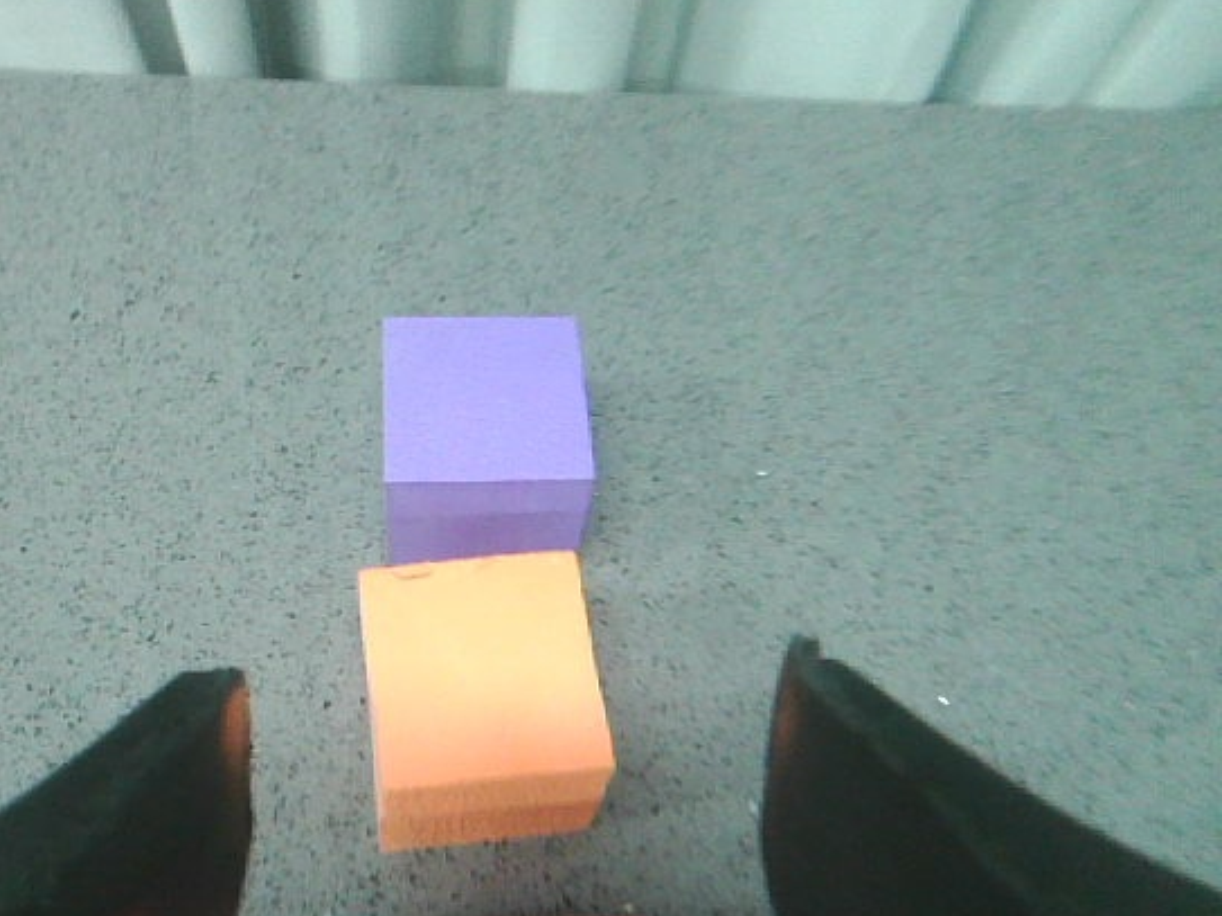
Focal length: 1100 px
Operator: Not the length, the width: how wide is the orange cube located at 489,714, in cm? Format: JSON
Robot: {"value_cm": 5.7}
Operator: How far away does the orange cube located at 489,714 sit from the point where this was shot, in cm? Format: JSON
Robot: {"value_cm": 27.3}
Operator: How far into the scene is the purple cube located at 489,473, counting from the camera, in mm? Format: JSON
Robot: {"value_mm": 311}
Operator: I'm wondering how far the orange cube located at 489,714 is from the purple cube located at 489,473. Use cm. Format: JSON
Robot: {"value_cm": 7.1}
